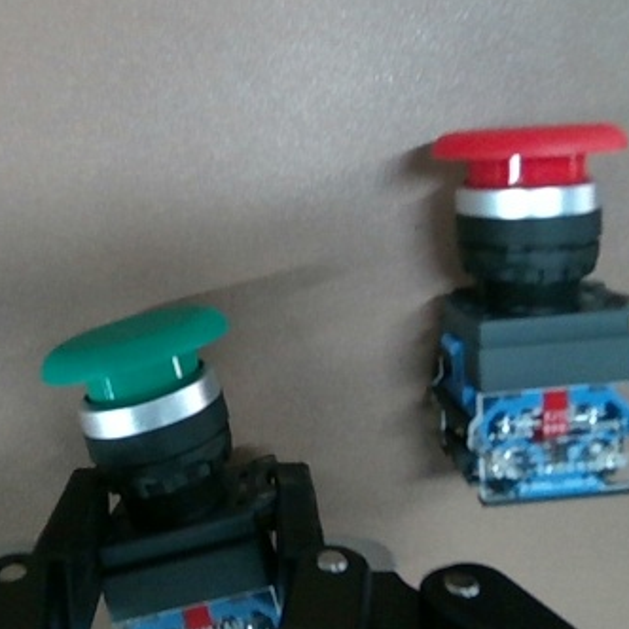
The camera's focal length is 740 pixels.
the green button at (x=133, y=359) span (cm): 3
the green button at (x=133, y=359) depth estimate (cm): 13
